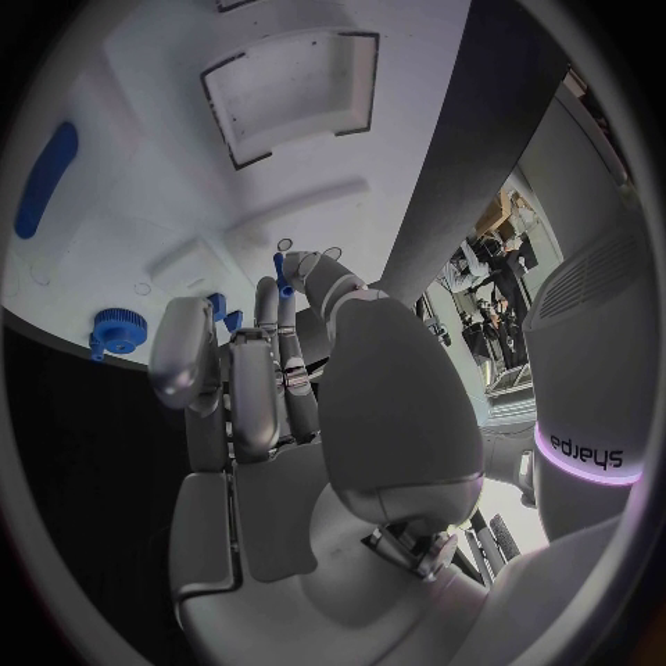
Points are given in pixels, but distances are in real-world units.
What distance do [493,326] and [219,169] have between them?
303.7 cm

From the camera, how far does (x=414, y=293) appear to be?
41.5cm

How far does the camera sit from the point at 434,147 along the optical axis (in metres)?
0.106

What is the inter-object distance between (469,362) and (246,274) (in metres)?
3.435

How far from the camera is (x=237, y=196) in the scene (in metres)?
0.095

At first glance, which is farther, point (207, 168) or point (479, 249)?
point (479, 249)

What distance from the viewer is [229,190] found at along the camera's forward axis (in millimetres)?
89

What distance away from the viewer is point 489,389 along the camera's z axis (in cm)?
235.3

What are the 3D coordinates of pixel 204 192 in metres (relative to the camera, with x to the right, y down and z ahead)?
(-0.071, -0.064, 0.081)

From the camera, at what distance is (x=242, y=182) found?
0.291 feet

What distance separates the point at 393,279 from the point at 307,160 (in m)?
0.248

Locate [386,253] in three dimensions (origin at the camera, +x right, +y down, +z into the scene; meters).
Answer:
(0.071, -0.077, 0.214)

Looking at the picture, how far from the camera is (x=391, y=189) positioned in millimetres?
131

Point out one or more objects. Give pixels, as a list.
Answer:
- little peg (279, 262)
- long blue bar (45, 176)

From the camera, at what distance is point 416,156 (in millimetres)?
107

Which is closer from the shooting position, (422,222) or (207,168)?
(207,168)

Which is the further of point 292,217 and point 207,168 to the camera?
point 292,217

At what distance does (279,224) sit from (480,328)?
309.2 centimetres
